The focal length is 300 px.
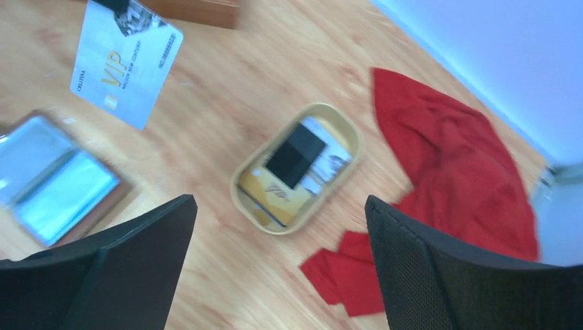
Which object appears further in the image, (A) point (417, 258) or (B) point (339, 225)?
(B) point (339, 225)

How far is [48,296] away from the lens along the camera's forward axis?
0.198ft

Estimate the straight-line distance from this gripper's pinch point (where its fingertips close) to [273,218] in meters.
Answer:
0.239

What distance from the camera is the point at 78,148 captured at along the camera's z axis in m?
0.360

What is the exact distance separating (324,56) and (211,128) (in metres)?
0.217

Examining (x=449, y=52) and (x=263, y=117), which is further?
(x=449, y=52)

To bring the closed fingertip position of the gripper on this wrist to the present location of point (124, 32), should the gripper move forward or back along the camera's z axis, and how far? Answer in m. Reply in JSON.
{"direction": "forward", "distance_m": 0.025}

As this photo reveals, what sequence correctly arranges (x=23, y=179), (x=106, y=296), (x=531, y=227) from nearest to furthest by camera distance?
1. (x=106, y=296)
2. (x=23, y=179)
3. (x=531, y=227)

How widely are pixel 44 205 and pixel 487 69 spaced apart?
67.9 cm

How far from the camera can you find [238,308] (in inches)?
14.09

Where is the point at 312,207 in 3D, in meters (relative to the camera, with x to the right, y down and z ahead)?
(0.029, 0.054, 0.368)

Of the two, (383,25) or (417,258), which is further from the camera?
(383,25)

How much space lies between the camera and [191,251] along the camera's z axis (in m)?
0.363

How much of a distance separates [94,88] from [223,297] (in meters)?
0.272

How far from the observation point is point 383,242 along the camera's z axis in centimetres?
11.8

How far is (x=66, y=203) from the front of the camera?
331 millimetres

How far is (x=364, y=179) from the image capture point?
436 mm

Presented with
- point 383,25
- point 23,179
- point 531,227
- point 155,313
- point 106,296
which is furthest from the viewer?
point 383,25

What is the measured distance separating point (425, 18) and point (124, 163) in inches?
21.00

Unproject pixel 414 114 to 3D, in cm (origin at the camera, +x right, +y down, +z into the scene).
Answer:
(19.6, -7.6, 45.9)

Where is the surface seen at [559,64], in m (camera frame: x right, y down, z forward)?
(0.401, -0.146, 0.436)

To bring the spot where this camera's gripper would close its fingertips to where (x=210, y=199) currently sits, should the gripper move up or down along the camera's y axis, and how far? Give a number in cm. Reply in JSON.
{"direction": "down", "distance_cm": 2.7}

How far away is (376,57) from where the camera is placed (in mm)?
499

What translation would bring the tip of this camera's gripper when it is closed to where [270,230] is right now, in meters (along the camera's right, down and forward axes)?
(-0.018, 0.067, 0.233)

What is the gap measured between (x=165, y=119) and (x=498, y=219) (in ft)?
1.495

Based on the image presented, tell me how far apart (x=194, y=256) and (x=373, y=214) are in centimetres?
29.1

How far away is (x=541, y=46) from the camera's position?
1.421 ft
